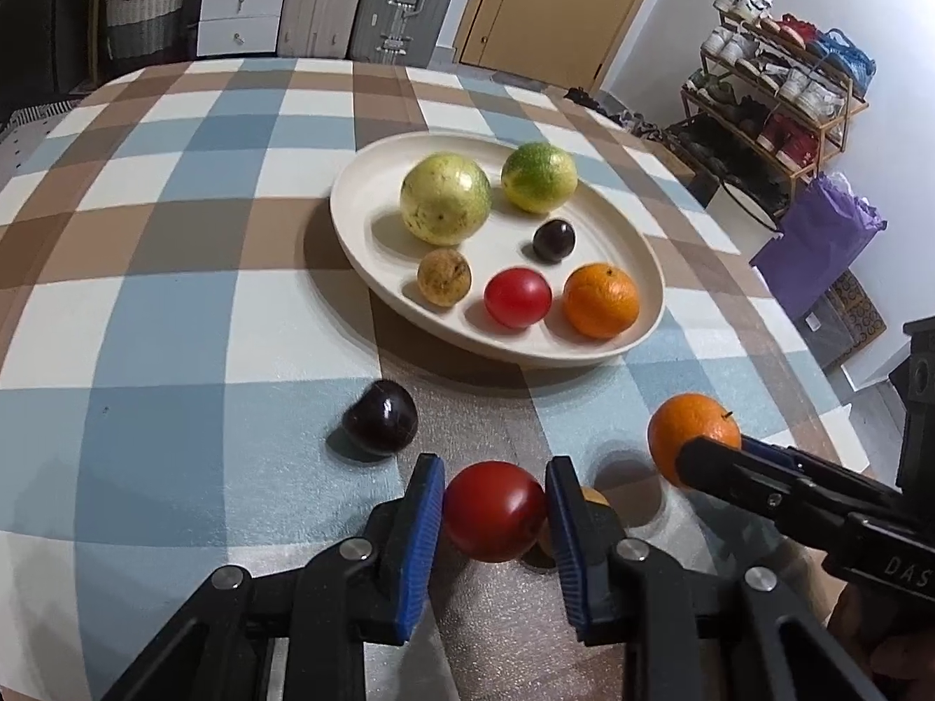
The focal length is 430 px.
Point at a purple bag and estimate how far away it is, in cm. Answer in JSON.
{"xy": [821, 248], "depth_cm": 103.8}
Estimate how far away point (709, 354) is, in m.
0.266
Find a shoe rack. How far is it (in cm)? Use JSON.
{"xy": [779, 108], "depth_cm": 111.1}
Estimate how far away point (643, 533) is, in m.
0.169
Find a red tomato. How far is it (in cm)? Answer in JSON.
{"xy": [493, 510], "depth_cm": 11.4}
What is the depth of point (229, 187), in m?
0.213
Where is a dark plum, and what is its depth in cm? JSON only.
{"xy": [381, 419], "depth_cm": 14.0}
